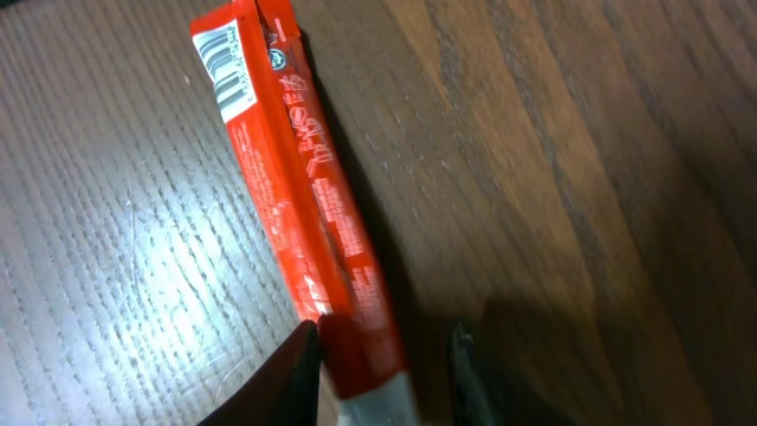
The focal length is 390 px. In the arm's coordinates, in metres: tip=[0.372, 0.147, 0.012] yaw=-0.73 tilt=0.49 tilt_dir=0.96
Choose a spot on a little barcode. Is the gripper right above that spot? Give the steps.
Little barcode: pixel (217, 42)
Where the gripper would land: (375, 347)
Offset right in the picture ≈ -0.049 m
Offset up in the picture ≈ 0.086 m
Picture right, in the arm's axes = (cos(yaw), sin(yaw)) = (cos(-0.73), sin(-0.73)) = (0.745, -0.667)
Picture up, in the arm's axes = (-sin(yaw), cos(yaw)) = (0.667, 0.745)
Move = offset right * picture right + offset up * picture up = -0.049 * (0.745, -0.667) + 0.086 * (0.667, 0.745) = (0.021, 0.097) m
New position = tip + move = (0.372, 0.147) + (0.021, 0.097) = (0.393, 0.244) m
Distance to move = sqrt(0.021^2 + 0.097^2) = 0.099 m
Lined up (within 0.02 m)? 0.099 >= 0.02, so no
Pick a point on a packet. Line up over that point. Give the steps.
Packet: pixel (245, 34)
Where the gripper would land: (375, 347)
Offset right in the picture ≈ -0.040 m
Offset up in the picture ≈ 0.087 m
Picture right, in the arm's axes = (cos(yaw), sin(yaw)) = (cos(-0.73), sin(-0.73)) = (0.745, -0.667)
Picture up, in the arm's axes = (-sin(yaw), cos(yaw)) = (0.667, 0.745)
Move = offset right * picture right + offset up * picture up = -0.040 * (0.745, -0.667) + 0.087 * (0.667, 0.745) = (0.028, 0.091) m
New position = tip + move = (0.372, 0.147) + (0.028, 0.091) = (0.400, 0.238) m
Distance to move = sqrt(0.028^2 + 0.091^2) = 0.095 m
Lined up to begin with (within 0.02 m)? 0.095 >= 0.02, so no
